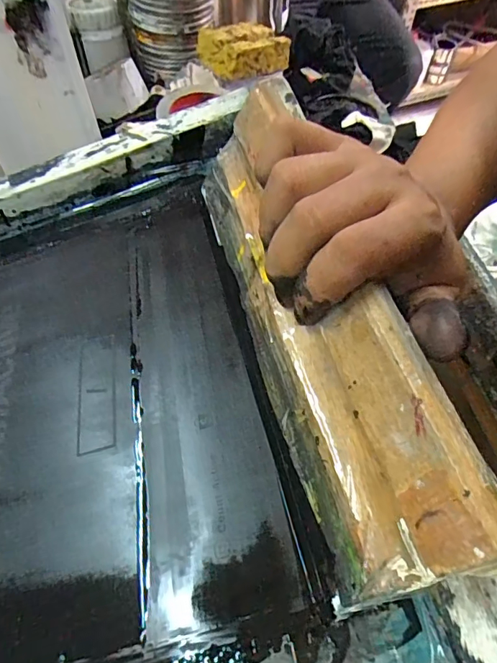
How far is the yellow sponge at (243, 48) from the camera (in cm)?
55.2
